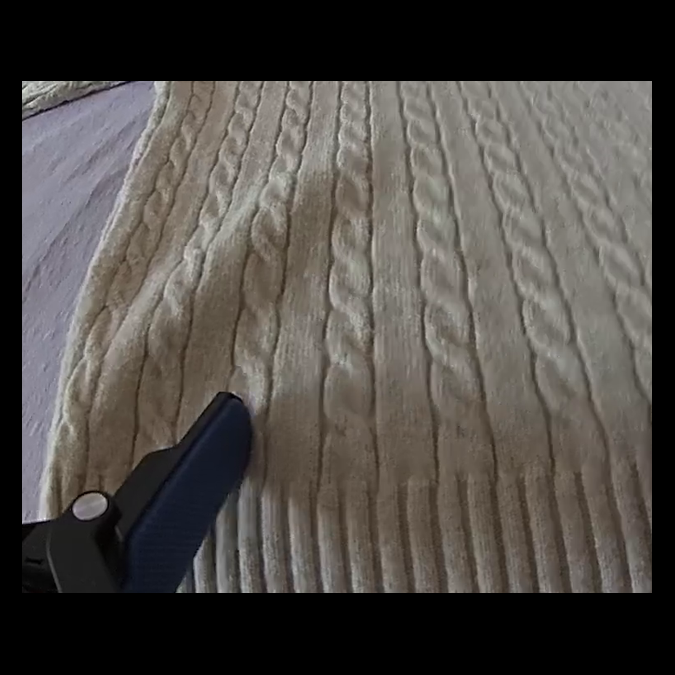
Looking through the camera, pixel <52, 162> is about 225 millimetres away.
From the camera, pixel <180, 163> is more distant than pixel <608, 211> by 51 millimetres.
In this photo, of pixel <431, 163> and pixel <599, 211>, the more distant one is pixel <431, 163>.
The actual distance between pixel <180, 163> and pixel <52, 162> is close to 101 millimetres.
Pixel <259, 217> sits 158 millimetres from the camera.
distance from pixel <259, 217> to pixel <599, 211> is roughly 107 millimetres
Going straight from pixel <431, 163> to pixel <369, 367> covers 79 millimetres.
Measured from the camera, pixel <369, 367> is 122 millimetres away.
